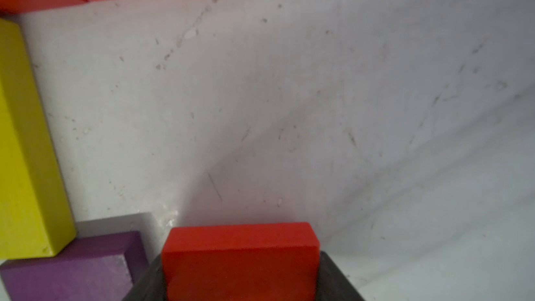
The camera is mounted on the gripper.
Prompt: Tell me the sideways offset of the purple block at pixel <66, 277> relative to the end effector.
[1] left: 7.6cm
[2] right: 7.6cm
Response: 1

Prompt: Relative to the gripper's current aim, how far over and up or down is the red block at pixel <240, 251>?
Response: Left: 0.0cm / up: 1.6cm

